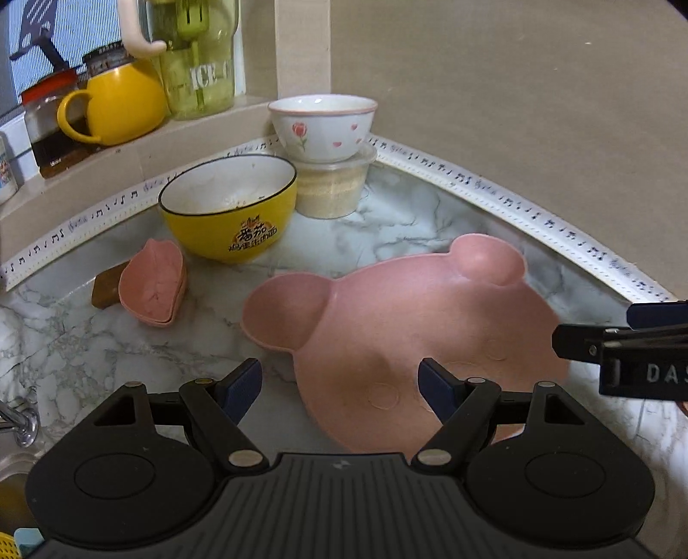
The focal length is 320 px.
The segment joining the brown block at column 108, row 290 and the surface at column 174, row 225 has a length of 10 cm.
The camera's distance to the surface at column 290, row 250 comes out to 31 cm.
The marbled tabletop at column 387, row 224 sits 35 cm from the camera.
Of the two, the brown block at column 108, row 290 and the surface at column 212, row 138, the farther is the surface at column 212, row 138.
